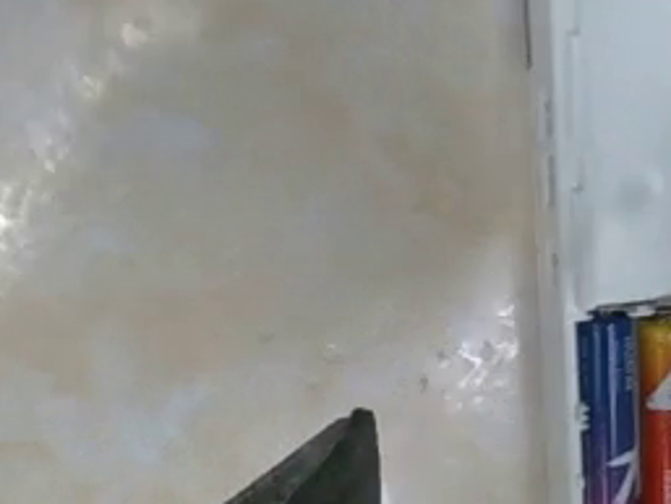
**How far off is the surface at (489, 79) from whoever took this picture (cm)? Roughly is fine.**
Around 21 cm

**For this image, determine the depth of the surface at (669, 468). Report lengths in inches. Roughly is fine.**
Around 8 in

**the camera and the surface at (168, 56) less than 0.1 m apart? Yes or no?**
No

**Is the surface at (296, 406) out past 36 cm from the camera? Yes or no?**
No

